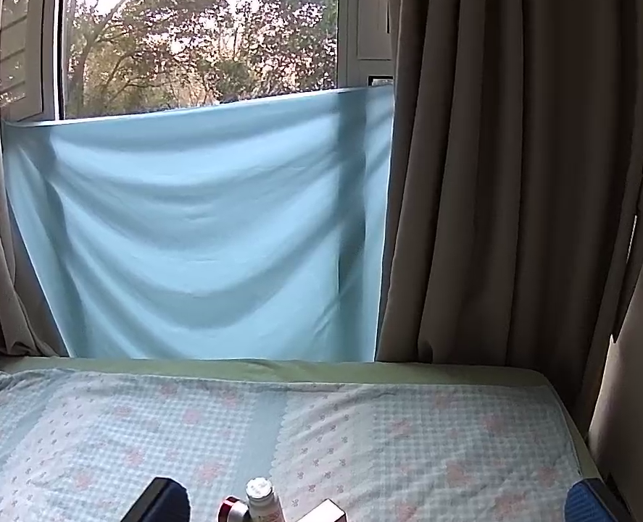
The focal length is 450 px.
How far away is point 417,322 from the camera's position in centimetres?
102.2

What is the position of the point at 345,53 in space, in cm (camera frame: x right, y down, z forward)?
(4.5, -52.8, 103.7)

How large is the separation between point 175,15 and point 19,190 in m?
0.71

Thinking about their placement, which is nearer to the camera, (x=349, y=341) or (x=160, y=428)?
(x=160, y=428)

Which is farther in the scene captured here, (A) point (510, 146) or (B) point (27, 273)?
(B) point (27, 273)

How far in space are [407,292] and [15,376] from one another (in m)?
1.08

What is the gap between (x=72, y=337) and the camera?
1377 mm

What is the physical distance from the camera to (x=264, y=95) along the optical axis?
1.12m

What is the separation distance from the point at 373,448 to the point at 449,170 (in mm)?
568

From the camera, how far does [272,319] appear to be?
1.27 meters

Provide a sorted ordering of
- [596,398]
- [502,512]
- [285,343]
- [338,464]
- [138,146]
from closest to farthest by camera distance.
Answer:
[502,512] < [338,464] < [596,398] < [138,146] < [285,343]

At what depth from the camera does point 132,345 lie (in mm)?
1355

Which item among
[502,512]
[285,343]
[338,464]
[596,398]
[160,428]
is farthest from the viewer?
[285,343]

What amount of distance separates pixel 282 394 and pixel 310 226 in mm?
461

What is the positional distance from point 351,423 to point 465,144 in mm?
601

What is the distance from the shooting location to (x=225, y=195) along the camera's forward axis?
3.851 ft

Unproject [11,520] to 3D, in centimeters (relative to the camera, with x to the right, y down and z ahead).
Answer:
(-61.0, 43.2, 57.7)

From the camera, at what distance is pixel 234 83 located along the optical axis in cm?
111.4

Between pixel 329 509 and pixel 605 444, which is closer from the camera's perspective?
pixel 329 509

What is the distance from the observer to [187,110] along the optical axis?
3.663ft

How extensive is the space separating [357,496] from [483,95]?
79.6 centimetres

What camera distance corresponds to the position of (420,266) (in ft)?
3.16

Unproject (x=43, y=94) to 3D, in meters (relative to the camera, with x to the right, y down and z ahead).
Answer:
(-0.865, -0.566, 1.124)
